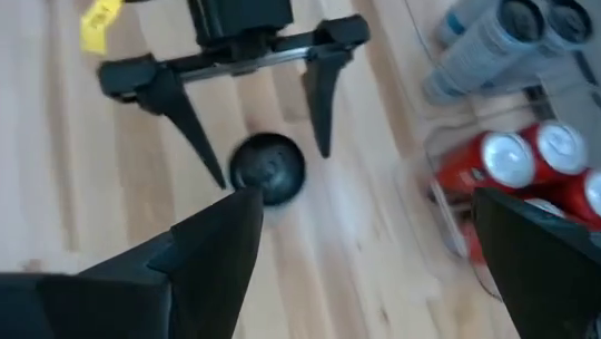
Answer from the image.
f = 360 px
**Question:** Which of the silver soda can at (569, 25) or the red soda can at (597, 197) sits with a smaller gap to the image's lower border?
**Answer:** The red soda can.

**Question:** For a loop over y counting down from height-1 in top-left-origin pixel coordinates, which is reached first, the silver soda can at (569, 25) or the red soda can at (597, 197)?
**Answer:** The red soda can.

